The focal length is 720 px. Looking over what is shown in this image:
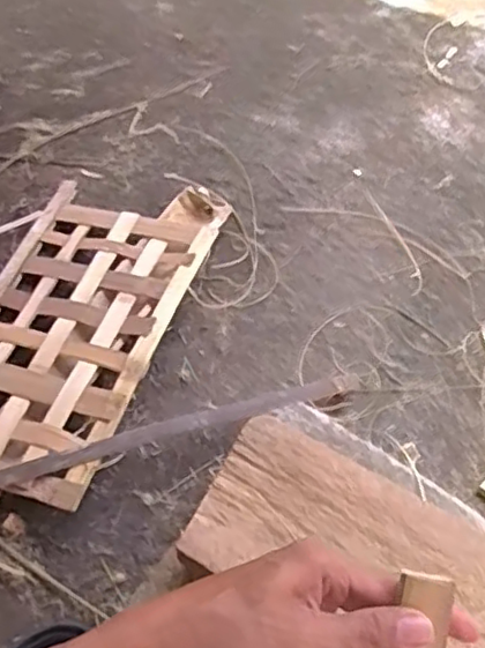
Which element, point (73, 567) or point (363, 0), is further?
point (363, 0)

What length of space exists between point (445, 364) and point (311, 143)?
0.352 m

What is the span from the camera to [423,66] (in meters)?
1.023

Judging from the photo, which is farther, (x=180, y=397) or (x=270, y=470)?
(x=180, y=397)

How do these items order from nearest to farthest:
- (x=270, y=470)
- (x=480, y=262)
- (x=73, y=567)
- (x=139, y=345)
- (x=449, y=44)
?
(x=270, y=470)
(x=73, y=567)
(x=139, y=345)
(x=480, y=262)
(x=449, y=44)

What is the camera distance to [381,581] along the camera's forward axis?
37.7 centimetres

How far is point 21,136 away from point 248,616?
79.5cm

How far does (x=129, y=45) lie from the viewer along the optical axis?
1.061 m

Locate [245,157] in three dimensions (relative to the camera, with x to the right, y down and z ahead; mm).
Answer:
(3, -215, 943)

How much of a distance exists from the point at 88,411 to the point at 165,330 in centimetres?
11.8

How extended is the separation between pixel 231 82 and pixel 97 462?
583 mm

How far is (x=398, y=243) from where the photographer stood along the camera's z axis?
0.851 m

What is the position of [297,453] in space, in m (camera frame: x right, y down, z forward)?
(0.042, 0.100, 0.560)

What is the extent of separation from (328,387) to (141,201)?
0.349 metres

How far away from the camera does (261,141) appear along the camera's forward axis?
95.6cm

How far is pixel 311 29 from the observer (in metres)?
1.065

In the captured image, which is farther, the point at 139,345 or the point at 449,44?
the point at 449,44

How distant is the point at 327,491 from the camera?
542 millimetres

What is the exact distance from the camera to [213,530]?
0.529 m

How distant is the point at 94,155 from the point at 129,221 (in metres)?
0.154

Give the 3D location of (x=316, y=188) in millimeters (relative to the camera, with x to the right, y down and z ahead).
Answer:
(91, -166, 902)

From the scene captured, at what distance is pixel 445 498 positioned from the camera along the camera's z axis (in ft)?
1.957

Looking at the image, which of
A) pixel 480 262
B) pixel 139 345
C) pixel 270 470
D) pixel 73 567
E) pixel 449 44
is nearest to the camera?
pixel 270 470
